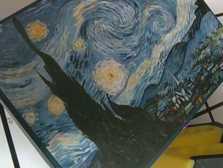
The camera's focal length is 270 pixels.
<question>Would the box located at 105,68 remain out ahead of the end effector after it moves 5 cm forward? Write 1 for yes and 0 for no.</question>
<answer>1</answer>
